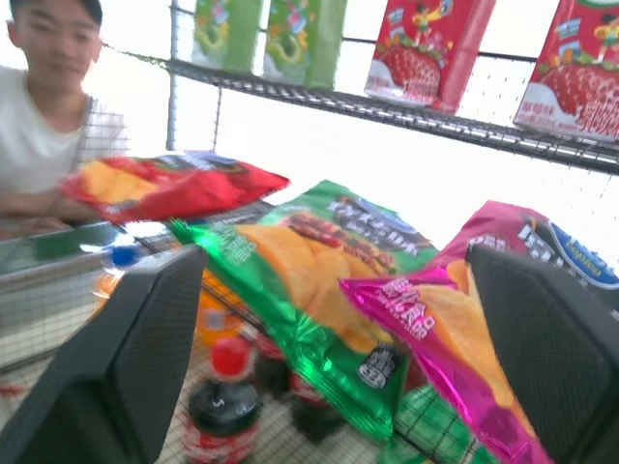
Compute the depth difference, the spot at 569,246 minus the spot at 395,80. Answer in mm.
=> About -57 millimetres
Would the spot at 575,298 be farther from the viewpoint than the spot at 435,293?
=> No
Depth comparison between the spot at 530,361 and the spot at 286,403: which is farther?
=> The spot at 286,403
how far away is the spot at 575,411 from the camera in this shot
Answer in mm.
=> About 63 millimetres
